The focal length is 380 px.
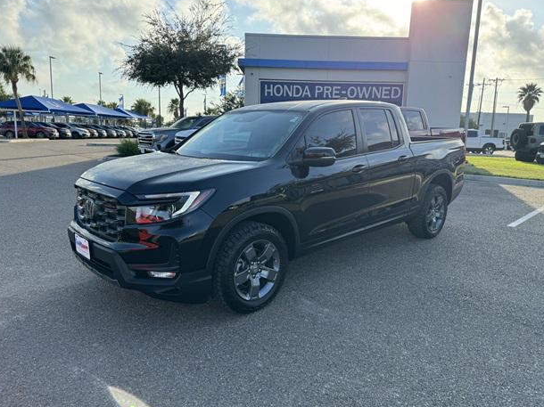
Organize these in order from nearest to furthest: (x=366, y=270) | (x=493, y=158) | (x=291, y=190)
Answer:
(x=291, y=190), (x=366, y=270), (x=493, y=158)

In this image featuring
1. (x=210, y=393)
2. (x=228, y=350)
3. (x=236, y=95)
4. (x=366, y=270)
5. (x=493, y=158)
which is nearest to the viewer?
(x=210, y=393)

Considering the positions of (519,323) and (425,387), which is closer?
(425,387)

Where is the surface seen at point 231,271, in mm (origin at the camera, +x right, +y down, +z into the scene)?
(-324, 541, 3065)

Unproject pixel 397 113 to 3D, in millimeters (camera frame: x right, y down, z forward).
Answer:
(1586, -1140, 4827)

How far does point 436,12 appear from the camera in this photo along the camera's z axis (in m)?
14.6

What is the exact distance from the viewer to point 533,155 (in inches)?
789

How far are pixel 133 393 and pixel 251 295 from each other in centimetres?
121

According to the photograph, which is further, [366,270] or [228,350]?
[366,270]

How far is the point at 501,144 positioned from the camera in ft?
98.2

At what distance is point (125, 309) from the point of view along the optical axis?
11.1 feet

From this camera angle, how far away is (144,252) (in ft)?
9.20

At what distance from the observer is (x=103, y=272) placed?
9.95 ft

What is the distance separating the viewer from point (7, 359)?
2.69 metres

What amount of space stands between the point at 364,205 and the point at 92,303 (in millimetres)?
2866

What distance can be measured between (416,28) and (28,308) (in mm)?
15801

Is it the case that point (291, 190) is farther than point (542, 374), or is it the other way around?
point (291, 190)

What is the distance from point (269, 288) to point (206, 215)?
996 mm

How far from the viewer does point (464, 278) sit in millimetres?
4191

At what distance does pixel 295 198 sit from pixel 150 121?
71.7m

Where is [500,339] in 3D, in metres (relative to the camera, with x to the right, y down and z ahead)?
(1.80, 1.07, 3.01)

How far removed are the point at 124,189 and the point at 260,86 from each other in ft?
43.4

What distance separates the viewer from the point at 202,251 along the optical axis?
9.48 feet
